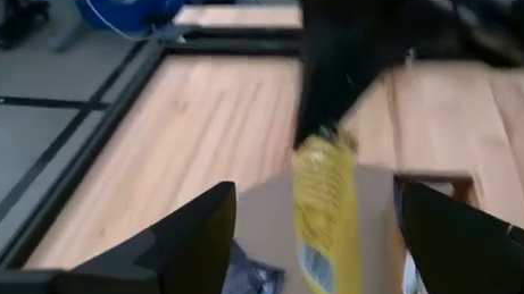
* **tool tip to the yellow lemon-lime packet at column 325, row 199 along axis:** 0.025 m
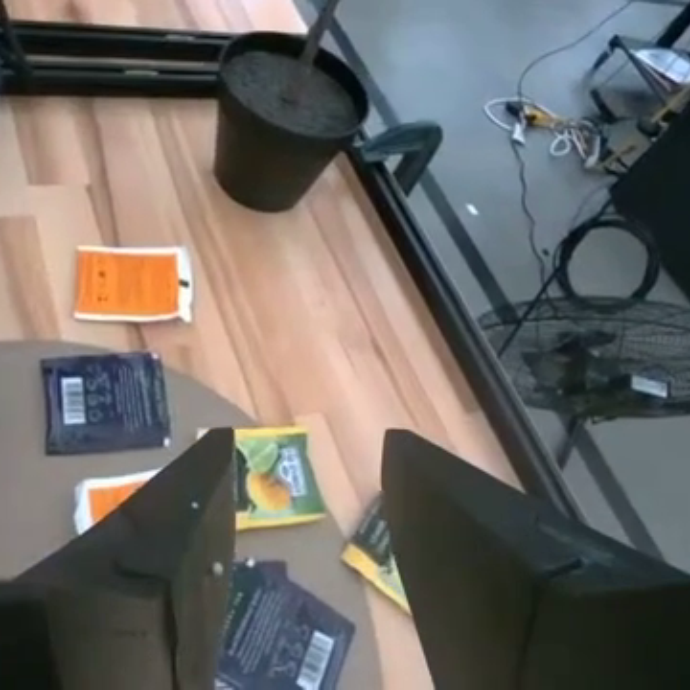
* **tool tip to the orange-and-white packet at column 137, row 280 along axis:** 0.335 m
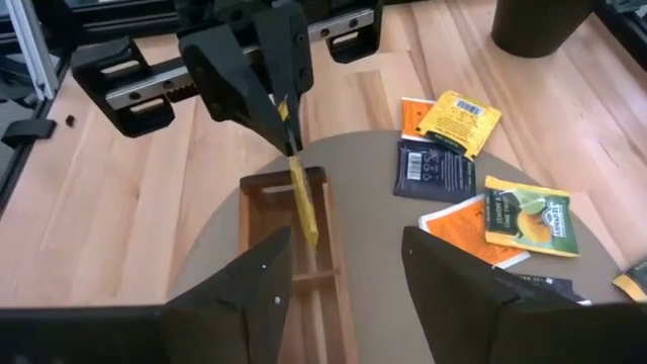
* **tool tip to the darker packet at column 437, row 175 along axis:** 0.203 m
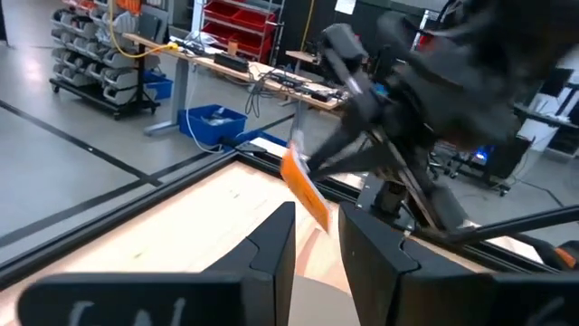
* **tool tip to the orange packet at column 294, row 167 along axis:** 0.100 m
